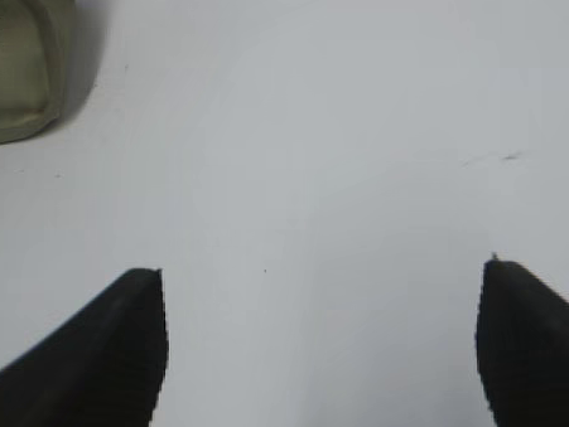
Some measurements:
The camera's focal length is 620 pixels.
Find the distance between the spot at (226, 168) and the camera.
39.9 cm
Nearer to camera: the spot at (506, 335), or the spot at (493, 87)?
The spot at (506, 335)
Quick one: depth of the spot at (438, 63)?
42.6 cm
is the spot at (480, 48) closer than 70 cm to the camera
True or false?
True
Can you tell how far the spot at (521, 61) is from the camera?
41.8 cm
depth of the spot at (273, 184)
38.8 cm
What distance is there between the spot at (506, 335) and the spot at (480, 48)?
36.7 cm
What's the as-the-crow-flies distance from the spot at (226, 168) to the spot at (493, 87)?
18.8 cm
